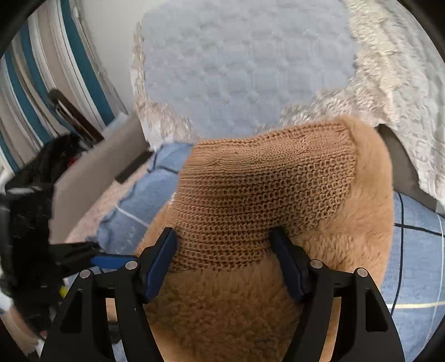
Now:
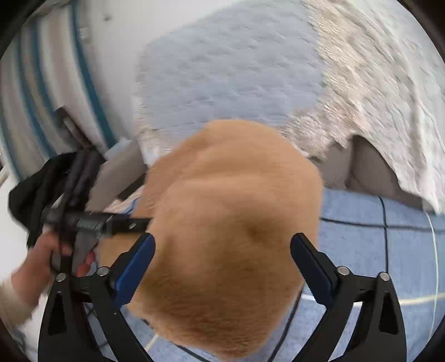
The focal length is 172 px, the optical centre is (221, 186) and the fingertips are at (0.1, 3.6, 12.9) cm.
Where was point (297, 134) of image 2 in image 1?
[322, 116]
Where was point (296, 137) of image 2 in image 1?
[321, 119]
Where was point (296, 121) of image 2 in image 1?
[323, 101]
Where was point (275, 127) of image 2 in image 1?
[298, 105]
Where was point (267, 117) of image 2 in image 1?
[289, 94]
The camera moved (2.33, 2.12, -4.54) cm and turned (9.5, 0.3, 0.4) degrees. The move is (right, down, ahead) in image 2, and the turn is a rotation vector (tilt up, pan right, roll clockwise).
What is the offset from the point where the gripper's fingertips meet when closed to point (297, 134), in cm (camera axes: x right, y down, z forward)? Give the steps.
Same point in image 1: (322, 116)
Lens distortion: too large to triangulate
Depth ≈ 30.3 cm
Right of the camera ≈ 15.0 cm
Down from the camera ≈ -10.1 cm
Offset = (right, down, depth) − fingertips = (15.0, -10.1, 30.3) − (0.1, 3.6, 12.9) = (14.9, -13.7, 17.4) cm
Between the fingers? no
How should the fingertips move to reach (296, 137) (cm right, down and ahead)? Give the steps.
Same point in image 1: (321, 119)
Lens distortion: too large to triangulate
Depth ≈ 30.7 cm
Right of the camera ≈ 15.0 cm
Down from the camera ≈ -9.7 cm
Offset = (right, down, depth) − fingertips = (15.0, -9.7, 30.7) − (0.1, 3.6, 12.9) = (14.9, -13.3, 17.8) cm
Between the fingers? no
